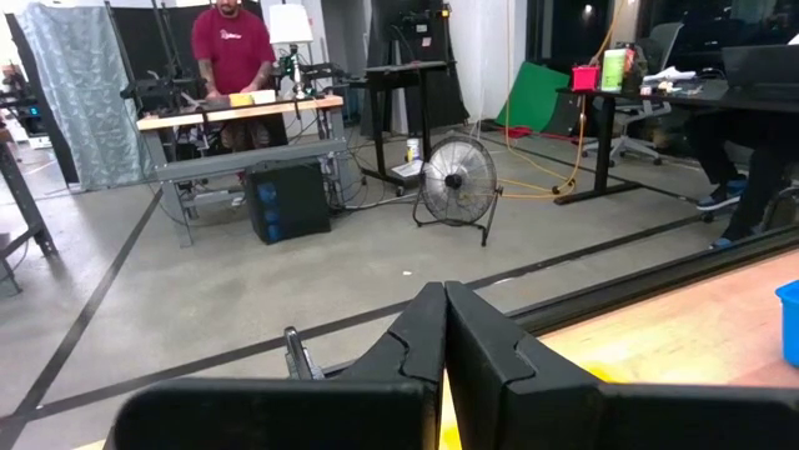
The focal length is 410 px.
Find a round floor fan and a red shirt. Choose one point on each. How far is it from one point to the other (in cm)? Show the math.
Round floor fan: at (458, 188), depth: about 232.2 cm
Red shirt: at (231, 43), depth: about 247.3 cm
Difference across the image: about 165.1 cm
Depth difference = 247.3 - 232.2 = 15.1 cm
Total distance = sqrt(difference across the image^2 + depth difference^2) = sqrt(165.1^2 + 15.1^2) = 165.8 cm
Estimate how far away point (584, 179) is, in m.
3.103
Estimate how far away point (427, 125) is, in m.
3.309
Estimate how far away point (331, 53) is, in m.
3.033
